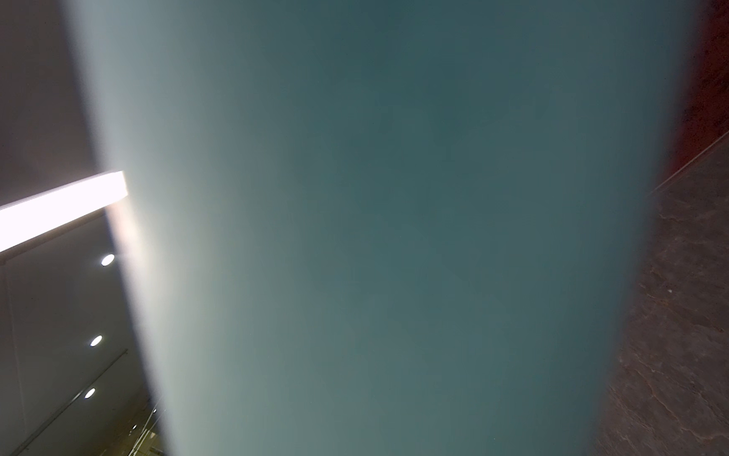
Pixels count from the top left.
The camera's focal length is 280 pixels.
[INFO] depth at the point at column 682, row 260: 418 mm
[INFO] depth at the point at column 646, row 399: 370 mm
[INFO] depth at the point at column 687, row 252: 418 mm
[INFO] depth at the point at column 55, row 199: 522 mm
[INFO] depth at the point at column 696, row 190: 454 mm
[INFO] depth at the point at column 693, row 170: 480 mm
